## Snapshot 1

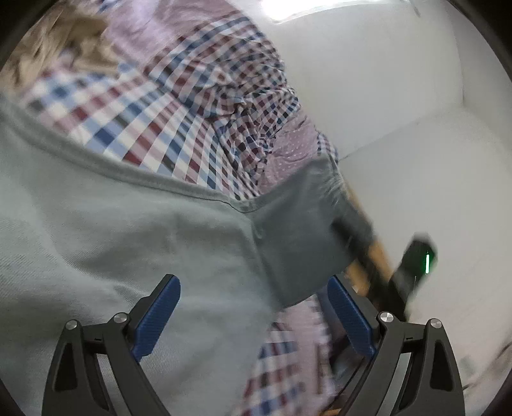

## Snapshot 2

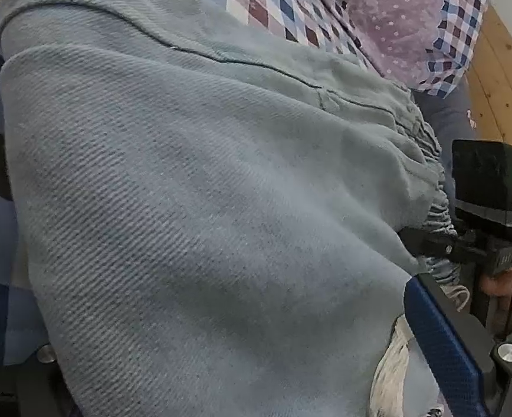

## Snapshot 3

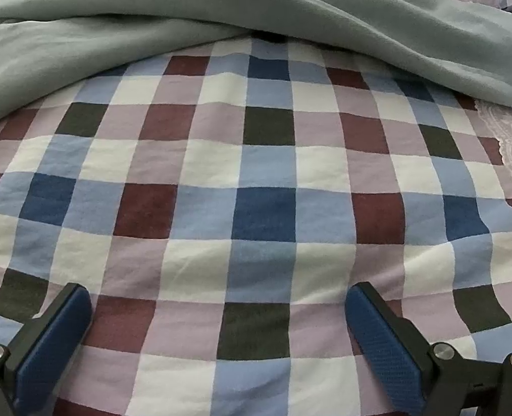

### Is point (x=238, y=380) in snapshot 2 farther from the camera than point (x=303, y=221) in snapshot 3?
no

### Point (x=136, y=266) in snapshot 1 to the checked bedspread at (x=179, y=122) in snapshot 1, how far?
32.6 centimeters

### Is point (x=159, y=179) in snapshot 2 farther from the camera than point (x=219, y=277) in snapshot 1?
no

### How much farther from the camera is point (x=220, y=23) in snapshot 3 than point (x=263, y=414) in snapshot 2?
9.2 centimeters

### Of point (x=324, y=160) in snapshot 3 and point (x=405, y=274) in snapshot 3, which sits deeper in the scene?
point (x=324, y=160) in snapshot 3

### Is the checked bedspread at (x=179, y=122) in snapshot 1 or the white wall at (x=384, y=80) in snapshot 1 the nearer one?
the checked bedspread

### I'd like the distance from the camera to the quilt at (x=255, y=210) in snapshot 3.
12.4 centimeters

